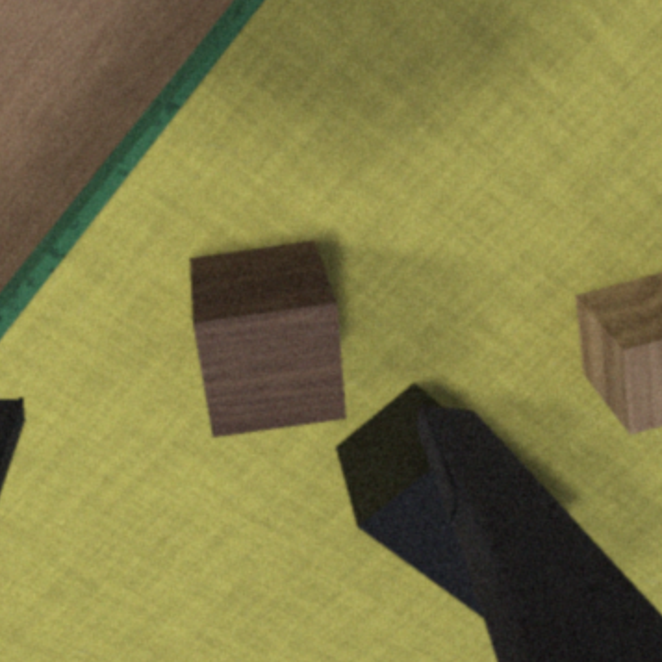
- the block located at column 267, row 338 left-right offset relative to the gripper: right: 1.4 cm
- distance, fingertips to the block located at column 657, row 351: 18.0 cm
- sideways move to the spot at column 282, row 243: right: 2.0 cm
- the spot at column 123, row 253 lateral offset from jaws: left: 3.1 cm
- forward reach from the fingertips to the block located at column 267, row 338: 9.5 cm
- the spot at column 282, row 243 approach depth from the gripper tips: 13.6 cm
